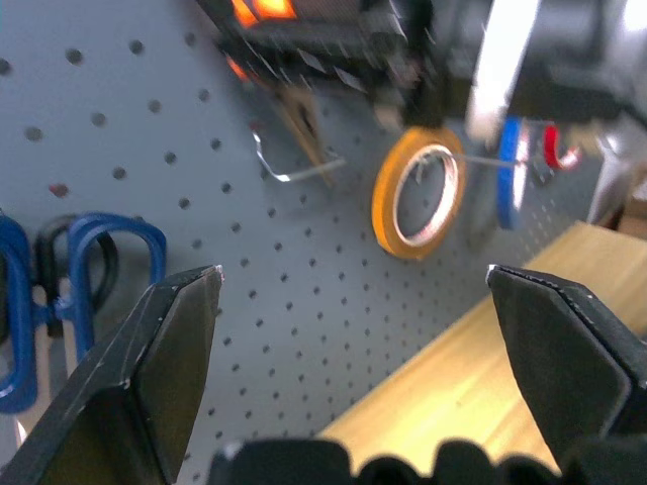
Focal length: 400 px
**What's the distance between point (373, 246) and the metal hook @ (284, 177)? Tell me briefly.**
Best guess: 10.5 centimetres.

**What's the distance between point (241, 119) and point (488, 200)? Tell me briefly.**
Best guess: 28.5 centimetres.

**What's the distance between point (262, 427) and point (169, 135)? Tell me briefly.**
Best guess: 22.2 centimetres.

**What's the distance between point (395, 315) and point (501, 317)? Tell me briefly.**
Best guess: 26.8 centimetres.

